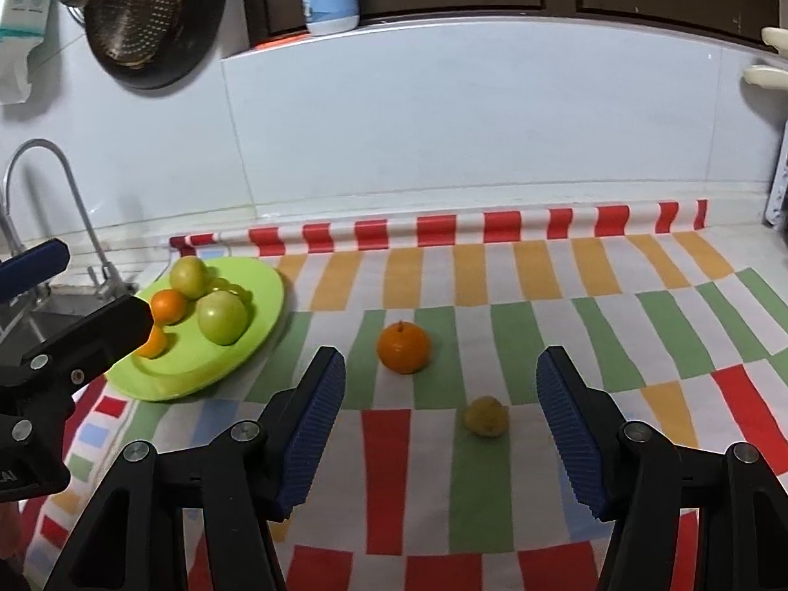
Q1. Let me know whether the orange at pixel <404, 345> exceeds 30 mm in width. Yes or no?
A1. Yes.

